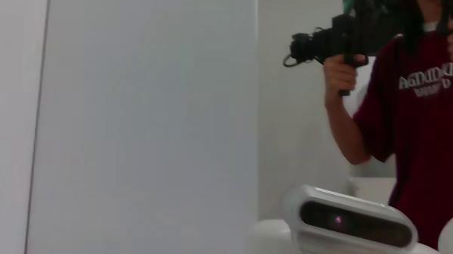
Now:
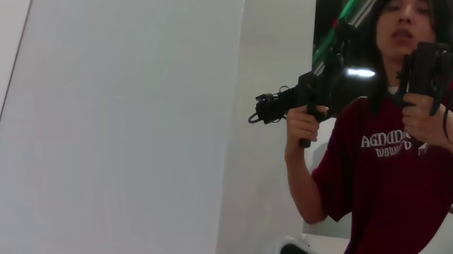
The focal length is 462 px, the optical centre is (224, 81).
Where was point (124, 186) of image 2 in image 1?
[164, 160]
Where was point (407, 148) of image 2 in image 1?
[446, 86]
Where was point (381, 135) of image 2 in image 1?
[418, 74]
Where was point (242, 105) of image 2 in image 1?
[277, 59]
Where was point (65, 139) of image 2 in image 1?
[102, 123]
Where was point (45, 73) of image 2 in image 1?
[74, 63]
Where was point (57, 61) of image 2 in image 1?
[82, 50]
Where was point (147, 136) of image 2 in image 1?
[179, 110]
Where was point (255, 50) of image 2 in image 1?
[283, 2]
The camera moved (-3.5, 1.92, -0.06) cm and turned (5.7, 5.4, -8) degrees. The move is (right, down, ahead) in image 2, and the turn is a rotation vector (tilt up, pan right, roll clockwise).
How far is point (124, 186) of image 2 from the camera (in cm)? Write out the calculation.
In image 1: (164, 160)
Lens distortion: small
Corrected for the turn = (164, 160) rotated by (-5.7, -5.4, 8) degrees = (103, 197)
Shift in x = 103 - 124 = -21 px
Pixels from centre = 103 - 224 = -121 px
Depth = (focal length * move right - pixels from centre * move ahead) / shift = (462 * (-3.5) - (-121) * (-0.06)) / (-21) = (-1617 - 7.26) / (-21) = -1624.26 / (-21) = 77.3 cm
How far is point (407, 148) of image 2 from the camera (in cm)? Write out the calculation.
In image 1: (446, 86)
Lens distortion: small
Corrected for the turn = (446, 86) rotated by (-5.7, -5.4, 8) degrees = (391, 158)
Shift in x = 391 - 407 = -16 px
Pixels from centre = 391 - 224 = 167 px
Depth = (focal length * move right - pixels from centre * move ahead) / shift = (462 * (-3.5) - 167 * (-0.06)) / (-16) = (-1617 - (-10.02)) / (-16) = -1606.98 / (-16) = 100.4 cm
